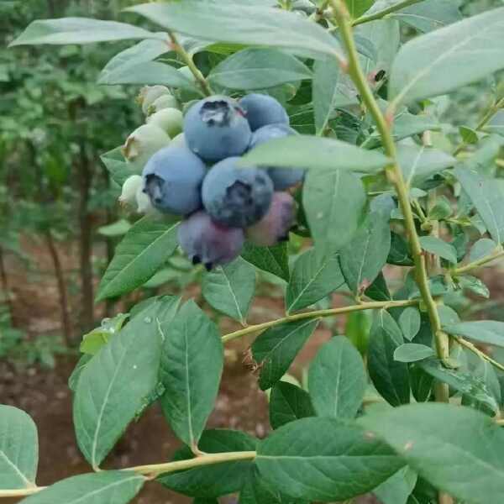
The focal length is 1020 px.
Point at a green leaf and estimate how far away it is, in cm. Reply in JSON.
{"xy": [118, 381], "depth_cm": 27.4}
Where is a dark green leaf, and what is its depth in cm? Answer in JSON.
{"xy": [190, 371], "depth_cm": 27.9}
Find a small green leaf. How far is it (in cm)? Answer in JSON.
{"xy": [81, 31], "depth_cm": 23.9}
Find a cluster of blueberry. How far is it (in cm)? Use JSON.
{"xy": [218, 176], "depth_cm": 23.6}
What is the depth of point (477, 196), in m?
0.33
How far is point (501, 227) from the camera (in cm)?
33.4
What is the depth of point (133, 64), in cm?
26.7
